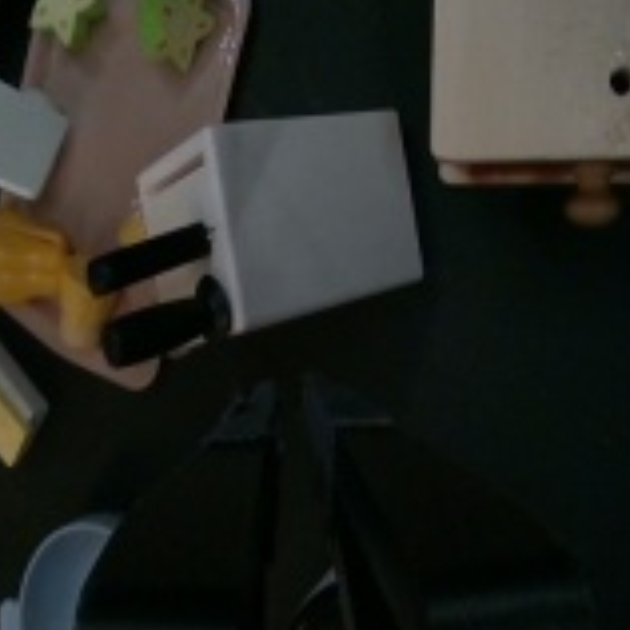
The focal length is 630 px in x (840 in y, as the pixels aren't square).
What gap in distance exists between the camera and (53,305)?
0.433 m

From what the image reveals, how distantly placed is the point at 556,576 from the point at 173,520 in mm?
50

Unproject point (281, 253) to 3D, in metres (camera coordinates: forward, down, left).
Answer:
(0.291, -0.021, 0.016)

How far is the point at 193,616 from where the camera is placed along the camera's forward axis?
2.78 inches

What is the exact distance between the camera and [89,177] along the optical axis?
0.424m

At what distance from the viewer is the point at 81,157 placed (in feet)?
1.391

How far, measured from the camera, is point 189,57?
1.300 ft

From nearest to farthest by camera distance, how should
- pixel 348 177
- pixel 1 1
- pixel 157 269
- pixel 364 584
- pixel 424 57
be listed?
pixel 364 584, pixel 157 269, pixel 348 177, pixel 424 57, pixel 1 1

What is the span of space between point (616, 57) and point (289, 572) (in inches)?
11.36

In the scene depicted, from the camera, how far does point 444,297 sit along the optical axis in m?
0.383

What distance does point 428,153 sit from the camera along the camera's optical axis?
0.380 metres

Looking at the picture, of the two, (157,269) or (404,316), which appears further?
(404,316)

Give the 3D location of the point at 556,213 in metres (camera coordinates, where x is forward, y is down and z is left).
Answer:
(0.368, -0.043, -0.135)

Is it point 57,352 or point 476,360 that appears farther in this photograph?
point 57,352

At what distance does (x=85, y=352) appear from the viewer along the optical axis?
42.4cm

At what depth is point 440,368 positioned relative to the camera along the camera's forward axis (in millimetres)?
385

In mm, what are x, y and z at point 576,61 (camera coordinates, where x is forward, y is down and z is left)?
(267, -77, -105)

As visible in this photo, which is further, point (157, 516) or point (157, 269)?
point (157, 269)

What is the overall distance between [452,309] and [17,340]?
309 millimetres

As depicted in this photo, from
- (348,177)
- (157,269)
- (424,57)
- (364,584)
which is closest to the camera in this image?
(364,584)

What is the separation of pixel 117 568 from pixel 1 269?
0.370 meters

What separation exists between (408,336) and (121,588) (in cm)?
32.5

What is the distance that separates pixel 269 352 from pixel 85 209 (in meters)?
0.150
